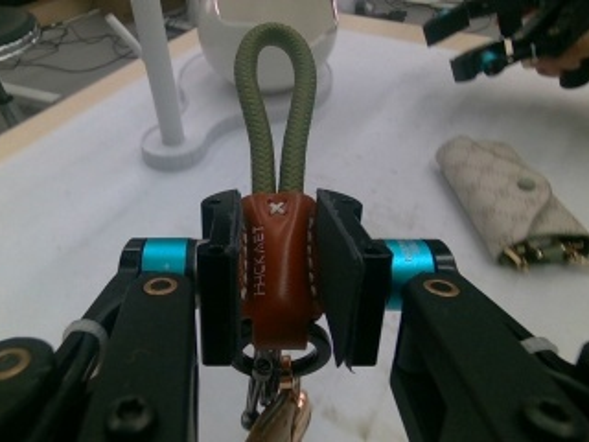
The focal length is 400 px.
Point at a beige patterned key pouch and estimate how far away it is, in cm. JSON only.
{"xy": [529, 227], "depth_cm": 24.3}
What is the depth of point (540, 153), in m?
0.340
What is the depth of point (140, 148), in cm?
36.8
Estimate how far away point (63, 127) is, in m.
0.398
